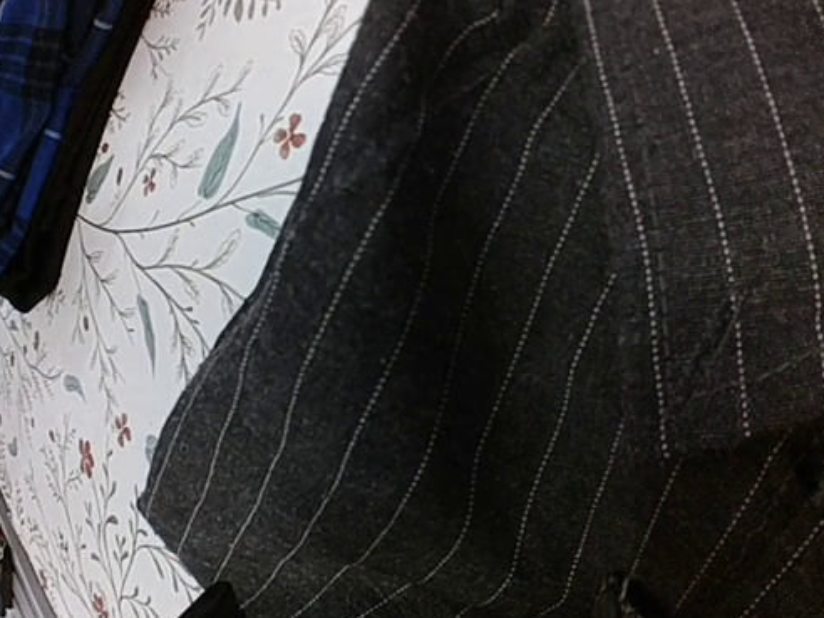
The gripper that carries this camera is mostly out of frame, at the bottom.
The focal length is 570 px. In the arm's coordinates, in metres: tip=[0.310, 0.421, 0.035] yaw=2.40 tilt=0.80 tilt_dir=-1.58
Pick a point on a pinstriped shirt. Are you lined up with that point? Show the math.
Pinstriped shirt: at (535, 441)
Where the gripper would land if lowered vertically: (469, 578)
Offset right in the image: about 0.014 m
Offset up in the image: about 0.029 m
Image right, in the arm's axes = (cos(yaw), sin(yaw)) = (cos(2.40), sin(2.40)) = (-0.737, 0.675)
Image up, in the arm's axes = (-sin(yaw), cos(yaw)) = (-0.675, -0.737)
Move = offset right * image right + offset up * image up = 0.014 * (-0.737, 0.675) + 0.029 * (-0.675, -0.737) = (-0.030, -0.012) m
Target = tip + move = (0.310, 0.421) + (-0.030, -0.012) = (0.280, 0.409) m
Distance to move = sqrt((-0.030)^2 + (-0.012)^2) = 0.032 m
Lined up (within 0.02 m)? 0.032 >= 0.02, so no
